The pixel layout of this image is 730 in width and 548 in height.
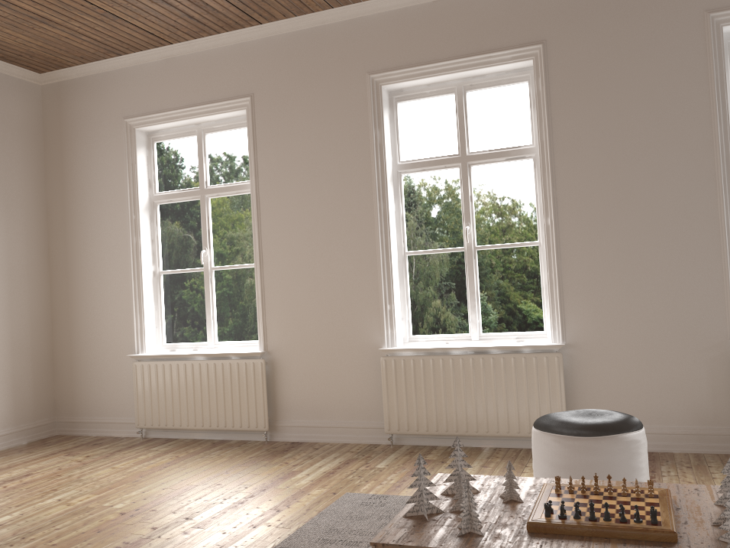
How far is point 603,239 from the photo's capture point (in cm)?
420

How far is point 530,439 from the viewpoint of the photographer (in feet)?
14.3

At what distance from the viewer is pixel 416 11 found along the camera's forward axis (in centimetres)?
466

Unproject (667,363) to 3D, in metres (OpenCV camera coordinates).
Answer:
(1.83, 0.54, 4.07)

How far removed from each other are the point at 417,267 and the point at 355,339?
2.24ft

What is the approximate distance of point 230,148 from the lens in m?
5.46

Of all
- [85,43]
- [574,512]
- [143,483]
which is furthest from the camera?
[85,43]

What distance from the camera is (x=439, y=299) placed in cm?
481

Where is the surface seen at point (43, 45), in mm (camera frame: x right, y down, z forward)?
(-2463, -1748, 5211)

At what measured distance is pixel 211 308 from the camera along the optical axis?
18.0 ft

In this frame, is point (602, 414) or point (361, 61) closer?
point (602, 414)

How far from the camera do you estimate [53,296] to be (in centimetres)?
588

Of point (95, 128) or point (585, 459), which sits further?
point (95, 128)

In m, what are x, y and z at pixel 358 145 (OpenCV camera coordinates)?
(-0.05, -0.91, 4.82)

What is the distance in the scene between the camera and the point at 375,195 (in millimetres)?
4760

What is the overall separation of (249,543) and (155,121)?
369cm

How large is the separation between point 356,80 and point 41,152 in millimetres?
2959

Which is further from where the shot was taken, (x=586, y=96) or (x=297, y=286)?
(x=297, y=286)

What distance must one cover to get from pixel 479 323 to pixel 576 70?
1.77 metres

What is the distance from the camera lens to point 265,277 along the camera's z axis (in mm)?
5101

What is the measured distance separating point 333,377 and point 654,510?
3091 mm

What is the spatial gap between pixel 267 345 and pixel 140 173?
185 centimetres

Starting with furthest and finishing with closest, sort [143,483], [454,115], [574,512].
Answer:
[454,115] > [143,483] > [574,512]
